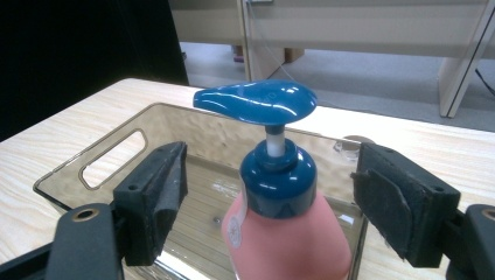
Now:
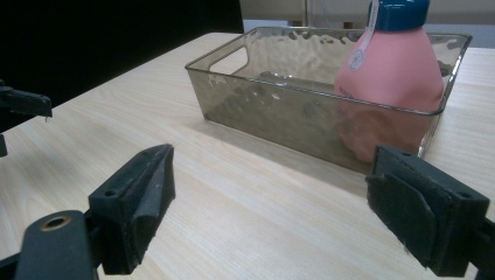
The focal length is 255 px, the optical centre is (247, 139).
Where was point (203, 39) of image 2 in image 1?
[115, 88]
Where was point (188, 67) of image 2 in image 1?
[37, 187]
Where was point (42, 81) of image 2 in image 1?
out of view
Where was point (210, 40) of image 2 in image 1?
[125, 89]
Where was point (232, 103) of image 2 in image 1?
hidden
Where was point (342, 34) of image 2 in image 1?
hidden
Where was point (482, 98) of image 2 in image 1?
hidden
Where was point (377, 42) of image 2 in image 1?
[253, 225]
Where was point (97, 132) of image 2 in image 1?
out of view
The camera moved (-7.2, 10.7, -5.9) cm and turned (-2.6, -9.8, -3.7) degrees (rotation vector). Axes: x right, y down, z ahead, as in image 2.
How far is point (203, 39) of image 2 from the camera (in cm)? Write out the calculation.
In image 1: (115, 88)
Lens distortion: small
Without the rotation = (115, 88) rotated by (2.6, 9.8, 3.7) degrees = (169, 73)
Parallax in x = 169 - 203 = -34 px
Pixels from centre = 169 - 247 = -78 px
Depth = (focal length * move right - pixels from centre * move ahead) / parallax = (255 * (-7.2) - (-78) * (-5.9)) / (-34) = (-1836 - 460.2) / (-34) = -2296.2 / (-34) = 67.5 cm
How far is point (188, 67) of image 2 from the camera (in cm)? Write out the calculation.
In image 1: (37, 187)
Lens distortion: small
Without the rotation = (37, 187) rotated by (2.6, 9.8, 3.7) degrees = (101, 160)
Parallax in y = 160 - 67 = 93 px
Pixels from centre = 160 - 139 = 21 px
Depth = (focal length * move down - pixels from centre * move ahead) / parallax = (255 * 10.7 - 21 * (-5.9)) / 93 = (2728.5 - (-123.9)) / 93 = 2852.4 / 93 = 30.7 cm
